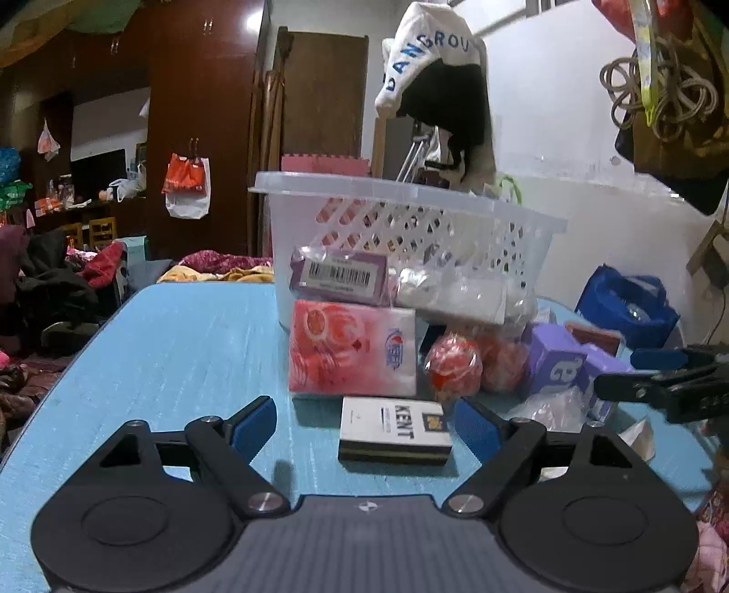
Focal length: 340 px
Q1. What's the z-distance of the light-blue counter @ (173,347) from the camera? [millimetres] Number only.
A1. 232

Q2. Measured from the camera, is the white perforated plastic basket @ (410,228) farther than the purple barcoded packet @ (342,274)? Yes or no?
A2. yes

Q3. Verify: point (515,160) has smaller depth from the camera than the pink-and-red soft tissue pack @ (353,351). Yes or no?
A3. no

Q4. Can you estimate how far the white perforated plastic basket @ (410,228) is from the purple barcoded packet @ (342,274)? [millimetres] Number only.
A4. 72

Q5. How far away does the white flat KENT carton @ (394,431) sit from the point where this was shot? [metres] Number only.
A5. 0.161

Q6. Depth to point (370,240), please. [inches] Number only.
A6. 9.5

